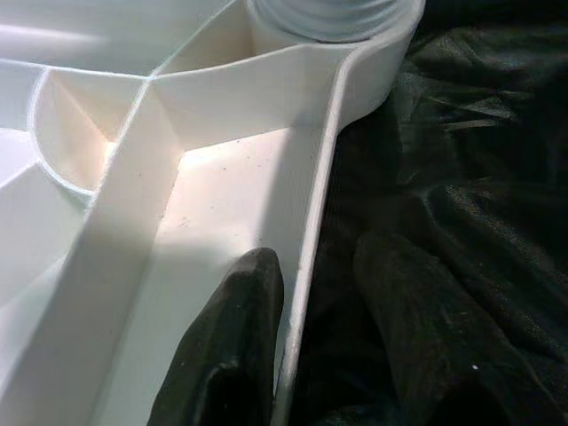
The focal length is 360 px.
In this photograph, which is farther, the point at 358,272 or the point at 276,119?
the point at 276,119

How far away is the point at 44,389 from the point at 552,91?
0.613 ft

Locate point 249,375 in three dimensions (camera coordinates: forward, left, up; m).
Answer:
(0.061, 0.006, -0.027)

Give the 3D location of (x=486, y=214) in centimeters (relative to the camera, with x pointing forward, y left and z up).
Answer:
(11.2, -6.2, 0.0)

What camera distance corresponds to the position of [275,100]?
0.418 feet

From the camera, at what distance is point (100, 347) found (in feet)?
0.333

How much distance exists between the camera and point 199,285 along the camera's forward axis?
0.116 m

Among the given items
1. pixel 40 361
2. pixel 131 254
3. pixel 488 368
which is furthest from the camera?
pixel 131 254

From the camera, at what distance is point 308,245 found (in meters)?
0.077

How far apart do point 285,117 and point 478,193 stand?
0.235 feet

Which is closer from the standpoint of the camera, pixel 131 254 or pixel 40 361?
pixel 40 361

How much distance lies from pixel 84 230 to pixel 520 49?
0.170 m

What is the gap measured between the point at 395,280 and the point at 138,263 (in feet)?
0.270

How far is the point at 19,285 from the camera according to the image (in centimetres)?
11.3

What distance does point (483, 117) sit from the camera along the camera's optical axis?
0.134 m

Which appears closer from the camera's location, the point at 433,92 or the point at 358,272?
the point at 358,272

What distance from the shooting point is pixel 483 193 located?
0.383 feet

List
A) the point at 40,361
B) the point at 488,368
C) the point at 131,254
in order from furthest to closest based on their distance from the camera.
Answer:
the point at 131,254
the point at 40,361
the point at 488,368

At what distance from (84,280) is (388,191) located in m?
0.095

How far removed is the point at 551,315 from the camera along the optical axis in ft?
0.312

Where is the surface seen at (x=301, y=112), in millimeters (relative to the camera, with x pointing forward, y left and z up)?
(131, -5, 37)

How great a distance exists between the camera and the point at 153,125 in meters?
0.120

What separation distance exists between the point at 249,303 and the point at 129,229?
5.9 centimetres
